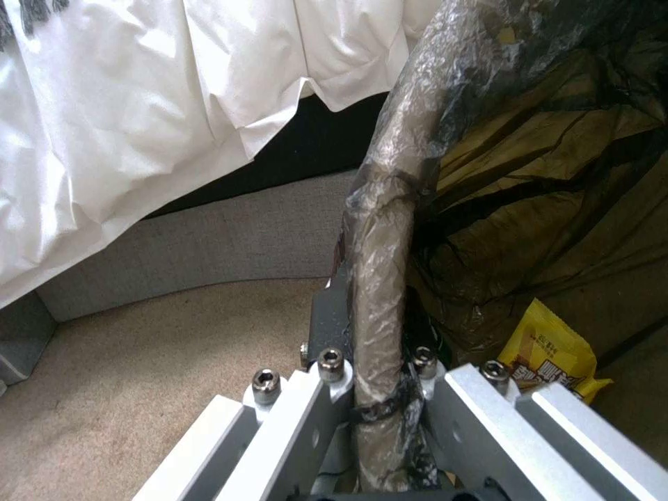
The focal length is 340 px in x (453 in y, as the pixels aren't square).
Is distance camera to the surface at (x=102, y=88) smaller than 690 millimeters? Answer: yes
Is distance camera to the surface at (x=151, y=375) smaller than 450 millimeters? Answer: no
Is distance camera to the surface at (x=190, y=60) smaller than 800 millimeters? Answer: yes
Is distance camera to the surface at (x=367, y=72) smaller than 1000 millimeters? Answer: yes
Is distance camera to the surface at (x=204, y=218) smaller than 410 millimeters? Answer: no
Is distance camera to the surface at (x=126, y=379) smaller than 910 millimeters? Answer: yes
